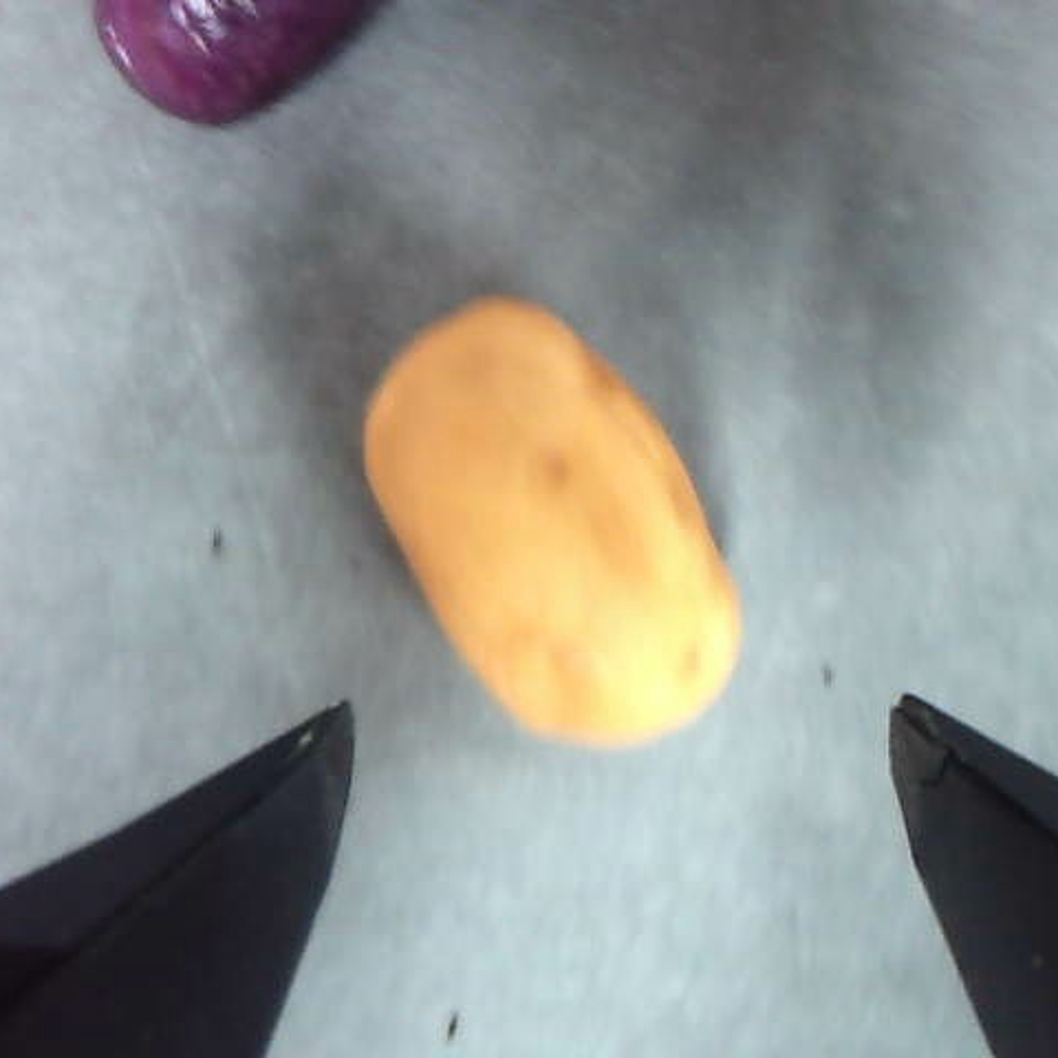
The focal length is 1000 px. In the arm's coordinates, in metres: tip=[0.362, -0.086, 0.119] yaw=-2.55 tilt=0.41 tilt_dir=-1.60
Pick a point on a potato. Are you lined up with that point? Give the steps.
Potato: at (554, 525)
Where the gripper would land: (553, 668)
Error right in the image ≈ 0.000 m
Error up in the image ≈ 0.027 m
Image right, in the arm's axes = (cos(yaw), sin(yaw)) = (cos(-2.55), sin(-2.55)) = (-0.830, -0.558)
Image up, in the arm's axes = (-sin(yaw), cos(yaw)) = (0.558, -0.830)
Move = error right * image right + error up * image up = 0.000 * (-0.830, -0.558) + 0.027 * (0.558, -0.830) = (0.015, -0.022) m
Target = tip + move = (0.362, -0.086) + (0.015, -0.022) = (0.377, -0.108) m
Distance to move = sqrt(0.015^2 + (-0.022)^2) = 0.027 m
Lined up (within 0.02 m)? 0.027 >= 0.02, so no
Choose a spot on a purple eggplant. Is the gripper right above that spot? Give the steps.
Purple eggplant: at (225, 45)
Where the gripper would land: (553, 668)
Error right in the image ≈ -0.058 m
Error up in the image ≈ 0.117 m
Image right, in the arm's axes = (cos(yaw), sin(yaw)) = (cos(-2.55), sin(-2.55)) = (-0.830, -0.558)
Image up, in the arm's axes = (-sin(yaw), cos(yaw)) = (0.558, -0.830)
Move = error right * image right + error up * image up = -0.058 * (-0.830, -0.558) + 0.117 * (0.558, -0.830) = (0.113, -0.065) m
Target = tip + move = (0.362, -0.086) + (0.113, -0.065) = (0.475, -0.151) m
Distance to move = sqrt(0.113^2 + (-0.065)^2) = 0.130 m
Lined up (within 0.02 m)? 0.130 >= 0.02, so no
